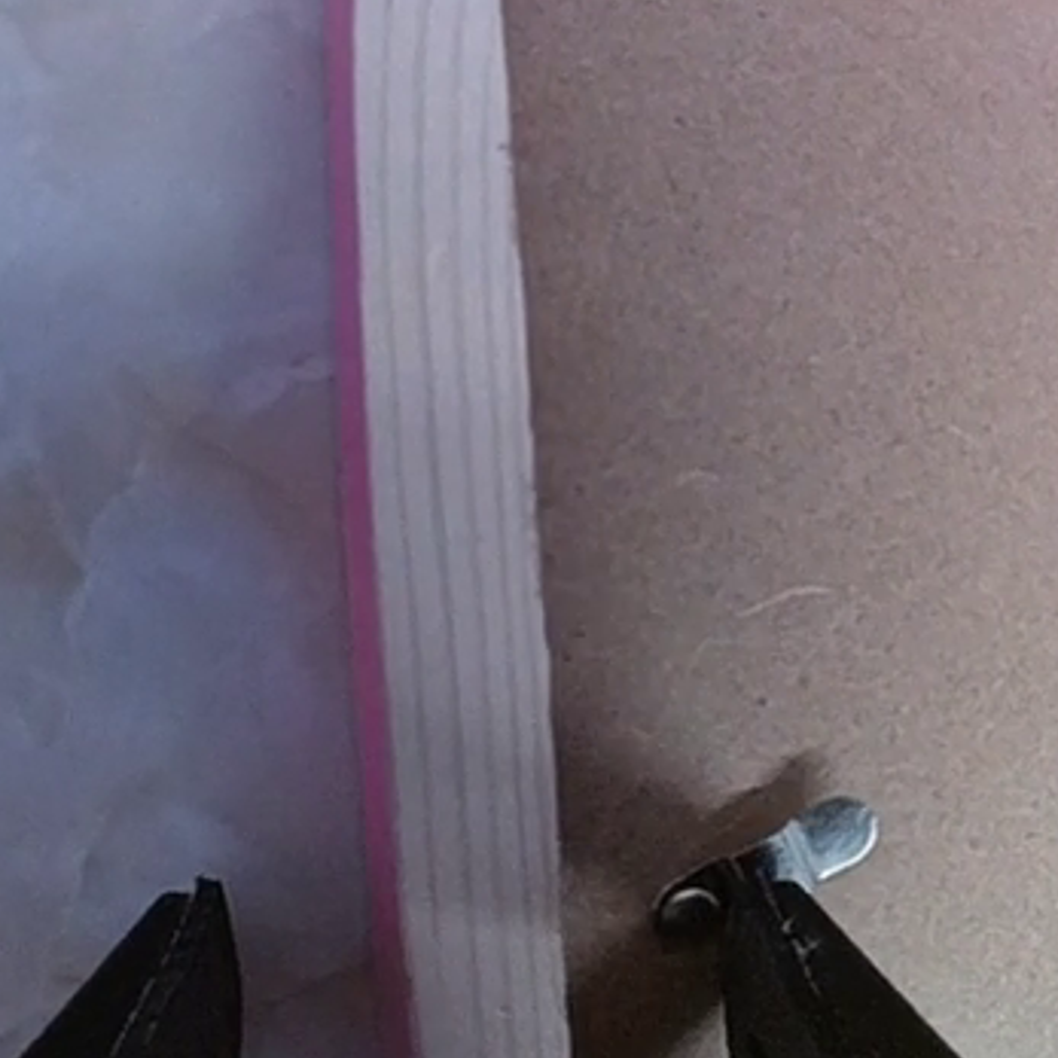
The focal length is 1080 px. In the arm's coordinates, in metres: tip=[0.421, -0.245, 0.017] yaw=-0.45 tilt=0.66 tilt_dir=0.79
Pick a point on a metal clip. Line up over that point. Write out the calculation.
Metal clip: at (809, 843)
Where the gripper would land: (479, 940)
Gap right in the picture ≈ 0.039 m
Gap up in the picture ≈ 0.004 m
Picture right, in the arm's axes = (cos(yaw), sin(yaw)) = (cos(-0.45), sin(-0.45)) = (0.900, -0.435)
Picture up, in the arm's axes = (-sin(yaw), cos(yaw)) = (0.435, 0.900)
Move = gap right × picture right + gap up × picture up = 0.039 × (0.900, -0.435) + 0.004 × (0.435, 0.900) = (0.037, -0.013) m
Target = tip + move = (0.421, -0.245) + (0.037, -0.013) = (0.458, -0.258) m
Length of the move = √(0.037² + (-0.013)²) = 0.039 m
Lined up before the move (within 0.02 m)? 0.039 ≥ 0.02, so no
